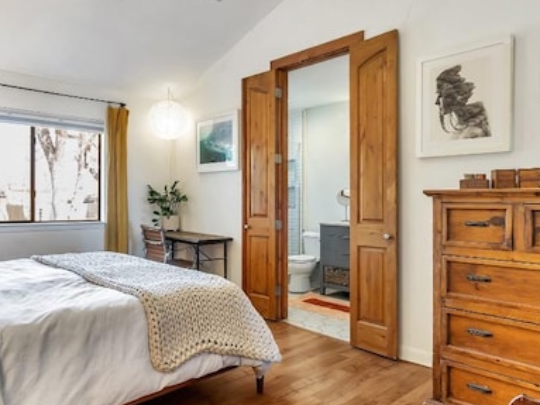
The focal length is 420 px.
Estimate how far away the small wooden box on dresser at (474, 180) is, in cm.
230.1
